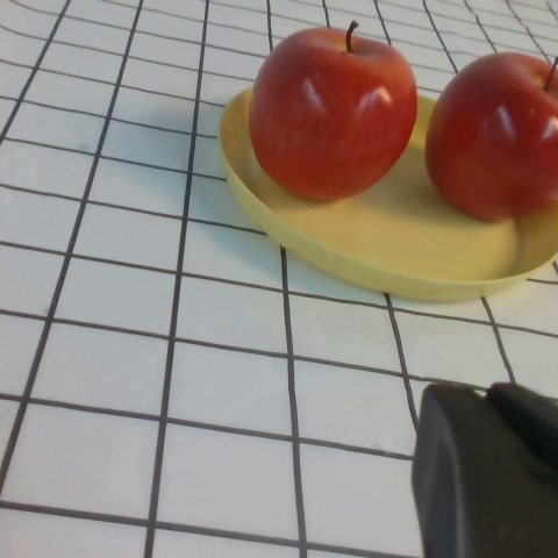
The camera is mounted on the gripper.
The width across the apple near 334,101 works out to 3.0 inches.
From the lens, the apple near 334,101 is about 12.1 inches away.
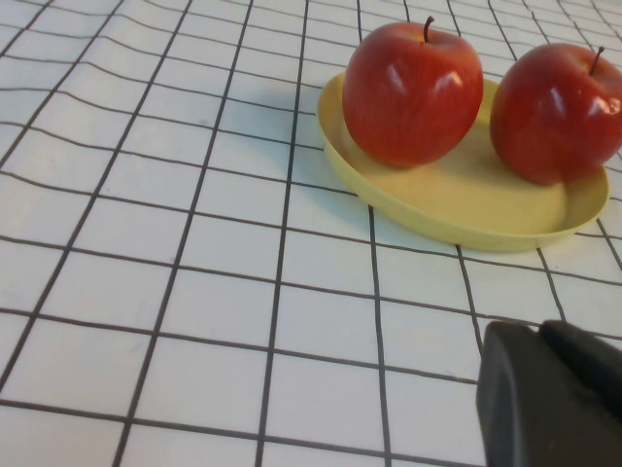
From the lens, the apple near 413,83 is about 12.1 inches away.
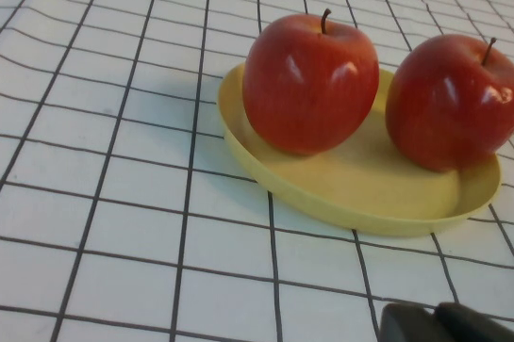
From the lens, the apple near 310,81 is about 12.2 inches away.
